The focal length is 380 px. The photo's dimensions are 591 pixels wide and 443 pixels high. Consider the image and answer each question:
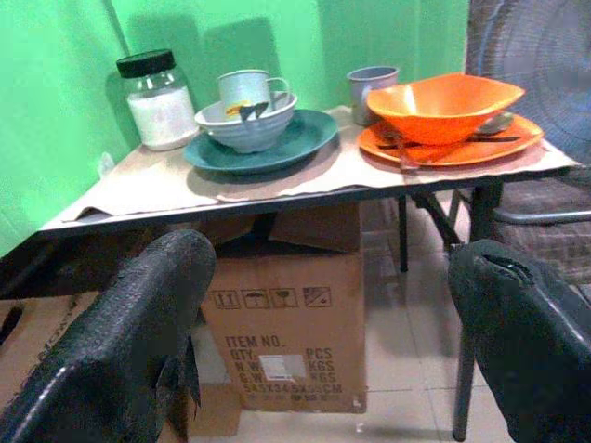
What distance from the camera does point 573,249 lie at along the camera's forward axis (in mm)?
717

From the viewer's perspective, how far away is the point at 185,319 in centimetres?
8.2

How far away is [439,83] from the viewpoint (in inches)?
22.10

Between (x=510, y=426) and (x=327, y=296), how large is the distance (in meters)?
0.620

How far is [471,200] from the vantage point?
0.499m

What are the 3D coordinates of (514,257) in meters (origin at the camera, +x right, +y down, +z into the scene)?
(0.046, 0.008, 0.078)

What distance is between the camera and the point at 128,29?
2.183ft

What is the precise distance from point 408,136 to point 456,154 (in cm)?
6.6

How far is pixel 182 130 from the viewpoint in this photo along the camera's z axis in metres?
0.653

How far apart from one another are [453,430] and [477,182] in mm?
630

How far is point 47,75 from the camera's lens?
0.517 metres

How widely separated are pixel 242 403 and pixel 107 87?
29.50 inches

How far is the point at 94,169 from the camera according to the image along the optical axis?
0.582 metres

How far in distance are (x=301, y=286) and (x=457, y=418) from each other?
0.444m

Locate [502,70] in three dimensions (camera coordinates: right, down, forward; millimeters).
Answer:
(389, -285, 700)

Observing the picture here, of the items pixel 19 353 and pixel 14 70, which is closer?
pixel 14 70

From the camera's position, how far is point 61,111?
53.3 centimetres

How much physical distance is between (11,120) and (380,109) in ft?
1.498

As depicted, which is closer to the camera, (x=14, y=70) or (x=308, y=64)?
(x=14, y=70)

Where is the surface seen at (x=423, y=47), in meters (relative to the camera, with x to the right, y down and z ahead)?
(0.220, -0.300, 0.645)

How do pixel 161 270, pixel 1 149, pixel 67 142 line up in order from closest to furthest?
1. pixel 161 270
2. pixel 1 149
3. pixel 67 142

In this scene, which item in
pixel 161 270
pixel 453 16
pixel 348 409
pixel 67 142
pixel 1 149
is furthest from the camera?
pixel 348 409

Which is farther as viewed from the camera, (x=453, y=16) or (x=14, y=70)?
(x=453, y=16)
